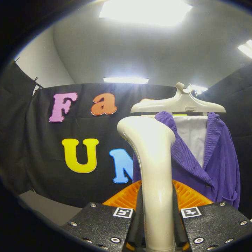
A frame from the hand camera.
**How far back from the white ceiling at pixel x=157, y=52 is the spot at pixel x=135, y=76 along the optical axis?**
It's 1.05 m deeper.

**Which is farther from the spot the photo was taken from, the spot at pixel x=155, y=69 or the spot at pixel x=71, y=138?**
The farther one is the spot at pixel x=155, y=69.

**Who is nearer to the camera, the spot at pixel x=147, y=157 or the spot at pixel x=121, y=87?**
The spot at pixel x=147, y=157 is nearer the lens.

**How distant is the spot at pixel x=82, y=78 from the white ceiling at pixel x=157, y=52?**
Around 1.94 m, point to point.

**How far away does the spot at pixel x=206, y=53 sit from the point where this was shot?**
Estimated at 1.45 m.

**If you stretched a string from the spot at pixel x=147, y=157 straight to the spot at pixel x=71, y=138, how long would it be?**
About 0.86 m, straight-line.

**The spot at pixel x=82, y=78 is how far from the camera?**
It's roughly 2.65 m from the lens.

**Distance between the spot at pixel x=135, y=76 and the spot at pixel x=121, y=87 please**
They're about 2.09 m apart.

